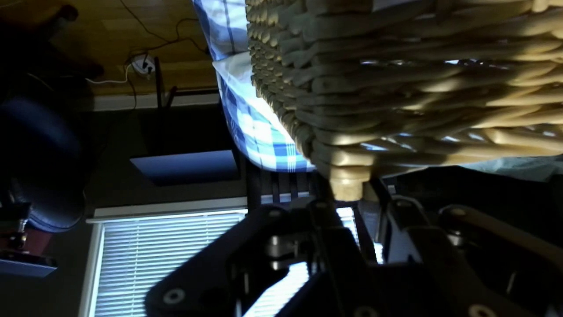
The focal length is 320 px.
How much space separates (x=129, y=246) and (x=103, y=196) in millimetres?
348

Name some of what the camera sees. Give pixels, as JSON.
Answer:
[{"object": "stubby corner peg", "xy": [346, 186]}]

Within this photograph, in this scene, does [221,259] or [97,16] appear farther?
[97,16]

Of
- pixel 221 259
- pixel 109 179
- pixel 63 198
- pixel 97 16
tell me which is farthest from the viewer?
pixel 109 179

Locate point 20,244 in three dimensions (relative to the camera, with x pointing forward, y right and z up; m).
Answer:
(0.668, -0.546, -0.174)

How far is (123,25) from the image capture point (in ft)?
5.387

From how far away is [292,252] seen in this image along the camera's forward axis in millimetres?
121

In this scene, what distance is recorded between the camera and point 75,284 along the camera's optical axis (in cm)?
158.8

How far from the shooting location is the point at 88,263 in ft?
5.278

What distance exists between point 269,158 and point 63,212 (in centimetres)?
88.9

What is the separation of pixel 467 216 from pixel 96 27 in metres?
1.951

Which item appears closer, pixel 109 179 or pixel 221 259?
pixel 221 259

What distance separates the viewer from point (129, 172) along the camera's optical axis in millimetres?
1898

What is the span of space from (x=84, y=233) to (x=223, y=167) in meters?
0.810

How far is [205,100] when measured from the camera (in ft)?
6.887

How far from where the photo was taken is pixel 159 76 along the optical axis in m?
1.937

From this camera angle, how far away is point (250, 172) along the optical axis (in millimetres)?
1877

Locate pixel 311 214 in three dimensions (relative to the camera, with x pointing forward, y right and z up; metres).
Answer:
(0.123, 0.010, -0.021)
